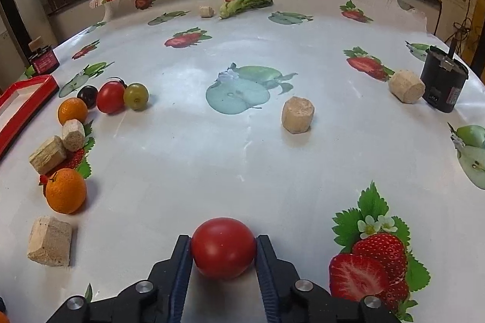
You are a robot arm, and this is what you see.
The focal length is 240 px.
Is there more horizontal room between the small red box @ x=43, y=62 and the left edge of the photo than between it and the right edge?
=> no
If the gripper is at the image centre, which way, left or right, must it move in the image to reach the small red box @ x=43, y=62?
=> left
